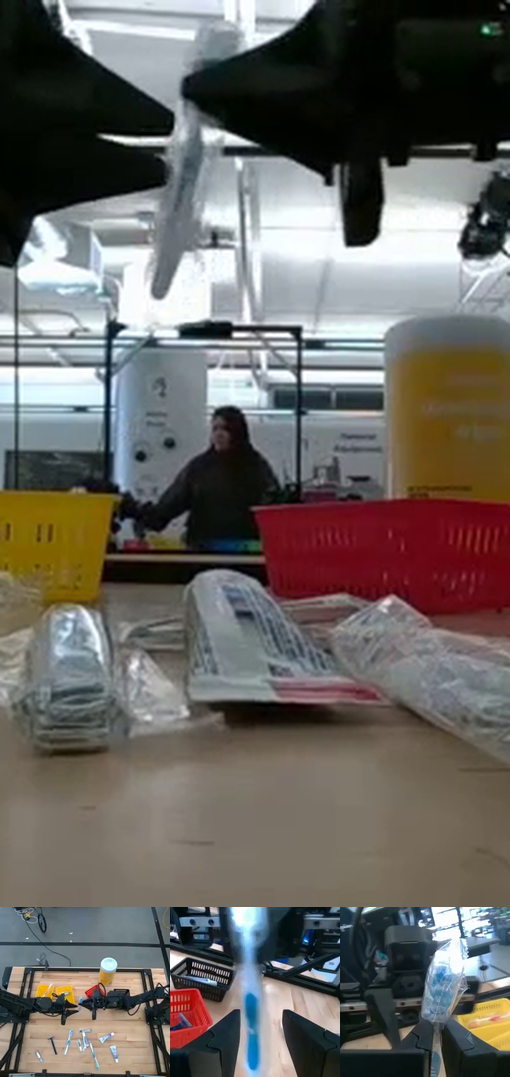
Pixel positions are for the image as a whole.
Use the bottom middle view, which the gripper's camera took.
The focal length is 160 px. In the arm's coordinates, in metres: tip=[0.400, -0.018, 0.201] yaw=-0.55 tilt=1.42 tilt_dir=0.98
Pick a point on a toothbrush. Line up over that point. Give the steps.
Toothbrush: pixel (249, 998)
Going straight down, the gripper lands at: (259, 1026)
Error right in the image ≈ -0.013 m
Error up in the image ≈ 0.002 m
Image right, in the arm's axes = (cos(yaw), sin(yaw)) = (cos(-0.55), sin(-0.55)) = (0.853, -0.523)
Image up, in the arm's axes = (-sin(yaw), cos(yaw)) = (0.523, 0.853)
Move = error right × image right + error up × image up = -0.013 × (0.853, -0.523) + 0.002 × (0.523, 0.853) = (-0.010, 0.009) m
Goal = tip + move = (0.400, -0.018) + (-0.010, 0.009) = (0.390, -0.009) m
Length of the move = √((-0.010)² + 0.009²) = 0.013 m
Lined up before the move (within 0.02 m)? 0.013 < 0.02, so yes
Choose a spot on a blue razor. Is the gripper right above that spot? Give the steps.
Blue razor: pixel (183, 1021)
Going straight down, the gripper lands at: (259, 1026)
Error right in the image ≈ -0.098 m
Error up in the image ≈ 0.172 m
Image right, in the arm's axes = (cos(yaw), sin(yaw)) = (cos(-0.55), sin(-0.55)) = (0.853, -0.523)
Image up, in the arm's axes = (-sin(yaw), cos(yaw)) = (0.523, 0.853)
Move = error right × image right + error up × image up = -0.098 × (0.853, -0.523) + 0.172 × (0.523, 0.853) = (0.006, 0.198) m
Goal = tip + move = (0.400, -0.018) + (0.006, 0.198) = (0.406, 0.180) m
Length of the move = √(0.006² + 0.198²) = 0.198 m
Lined up (within 0.02 m)? 0.198 ≥ 0.02, so no
